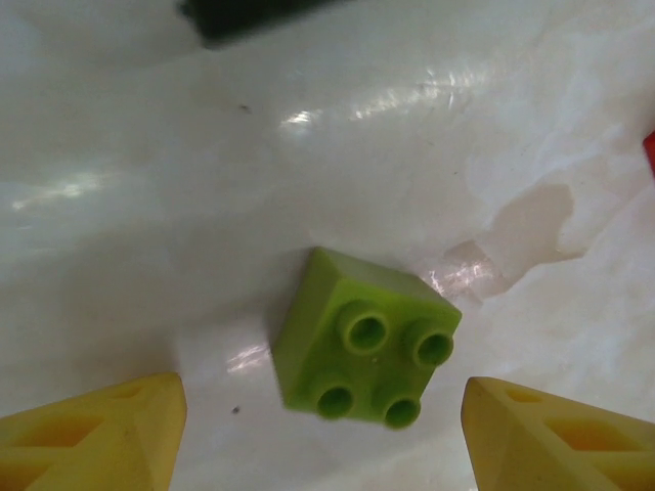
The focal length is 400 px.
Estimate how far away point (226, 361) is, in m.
0.099
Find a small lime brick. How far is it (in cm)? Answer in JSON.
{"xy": [362, 343], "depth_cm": 8.0}
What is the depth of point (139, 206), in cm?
8.2
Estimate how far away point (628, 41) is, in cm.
9.8
